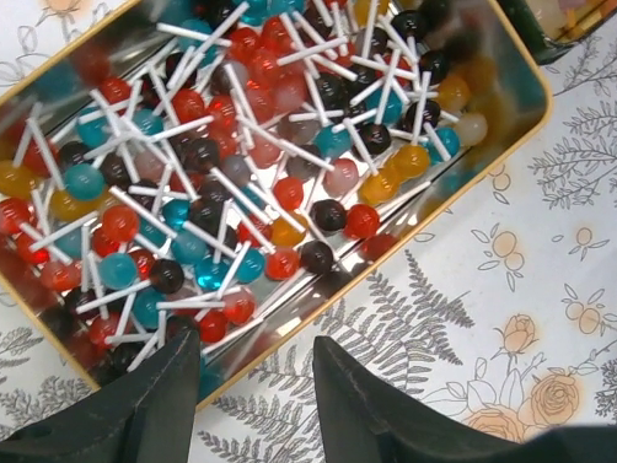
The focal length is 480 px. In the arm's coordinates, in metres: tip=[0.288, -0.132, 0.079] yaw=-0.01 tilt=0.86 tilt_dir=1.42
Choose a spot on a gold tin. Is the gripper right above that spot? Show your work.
Gold tin: at (513, 92)
Going straight down, the gripper lands at: (236, 327)
Gap right in the image ≈ 0.101 m
Gap up in the image ≈ 0.091 m
Image right, in the arm's axes = (cos(yaw), sin(yaw)) = (cos(-0.01), sin(-0.01)) = (1.000, -0.010)
Image up, in the arm's axes = (-sin(yaw), cos(yaw)) = (0.010, 1.000)
Move = gap right × image right + gap up × image up = 0.101 × (1.000, -0.010) + 0.091 × (0.010, 1.000) = (0.102, 0.090) m
New position = tip + move = (0.288, -0.132) + (0.102, 0.090) = (0.390, -0.042) m
Distance to move = √(0.102² + 0.090²) = 0.136 m
Lined up (within 0.02 m)? 0.136 ≥ 0.02, so no
